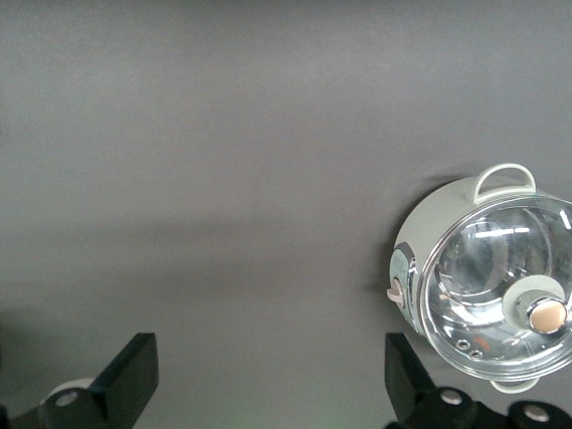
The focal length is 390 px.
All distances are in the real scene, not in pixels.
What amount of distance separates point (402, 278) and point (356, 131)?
0.688 feet

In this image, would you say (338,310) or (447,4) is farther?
(338,310)

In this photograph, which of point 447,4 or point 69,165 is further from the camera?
point 69,165

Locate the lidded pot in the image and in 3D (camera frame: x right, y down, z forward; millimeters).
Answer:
(504,289), at (261, 90, 461)

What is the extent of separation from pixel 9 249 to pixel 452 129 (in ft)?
2.233

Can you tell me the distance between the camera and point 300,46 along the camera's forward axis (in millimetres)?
512

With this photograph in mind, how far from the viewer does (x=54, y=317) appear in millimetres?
623

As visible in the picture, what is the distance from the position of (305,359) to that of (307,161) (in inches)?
12.74

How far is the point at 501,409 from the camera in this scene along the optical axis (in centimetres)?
66.0

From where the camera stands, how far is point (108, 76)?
0.525 meters

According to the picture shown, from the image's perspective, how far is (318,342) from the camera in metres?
0.629

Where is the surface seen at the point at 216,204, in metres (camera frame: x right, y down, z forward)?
(-0.101, -0.015, 0.570)

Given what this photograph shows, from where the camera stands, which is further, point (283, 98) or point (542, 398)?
point (542, 398)

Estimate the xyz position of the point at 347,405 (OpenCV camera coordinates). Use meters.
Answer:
(0.104, 0.324, 0.660)

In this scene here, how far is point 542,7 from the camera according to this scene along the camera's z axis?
49.6cm

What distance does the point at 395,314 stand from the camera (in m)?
0.615

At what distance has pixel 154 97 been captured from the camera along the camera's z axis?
0.532 metres

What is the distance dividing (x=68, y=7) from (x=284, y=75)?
0.296m
